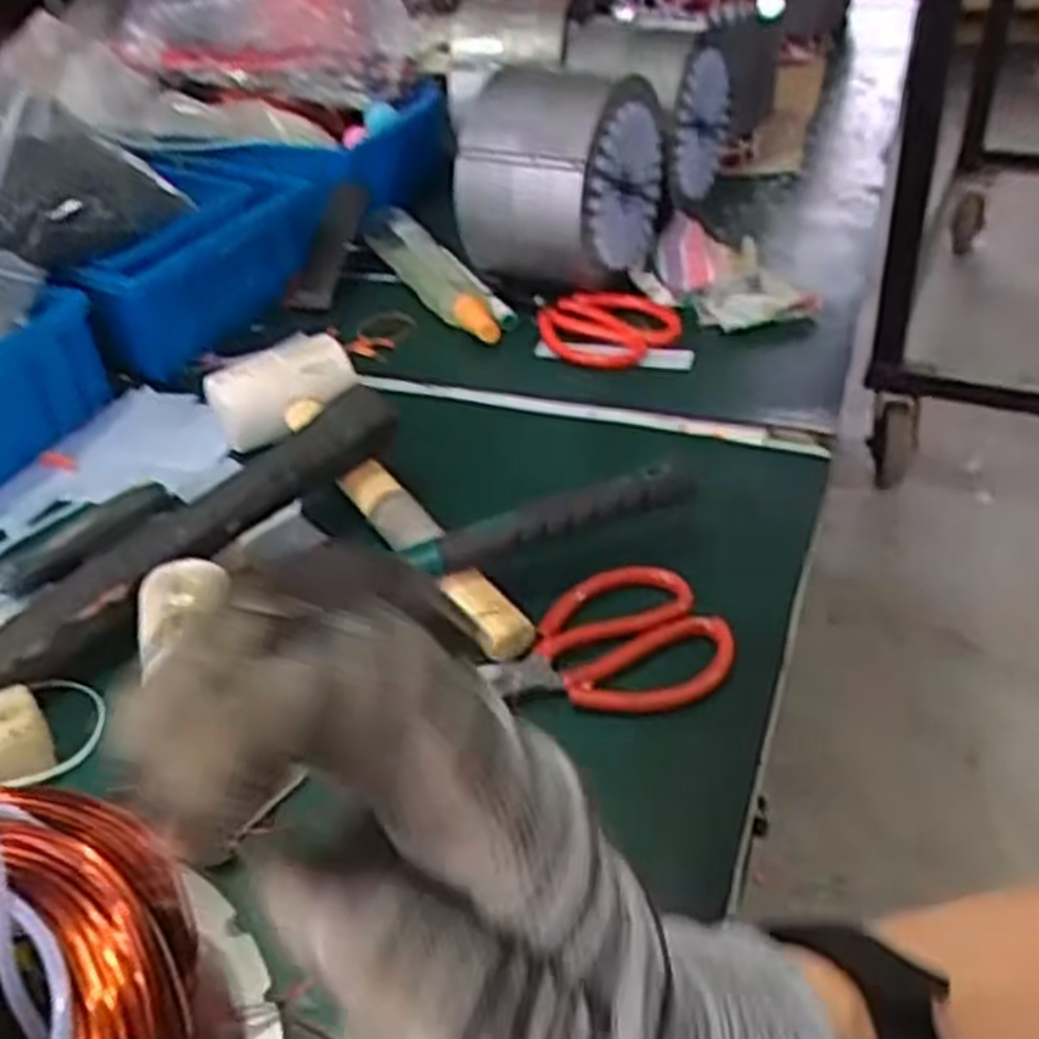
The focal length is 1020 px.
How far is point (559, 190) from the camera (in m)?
0.72
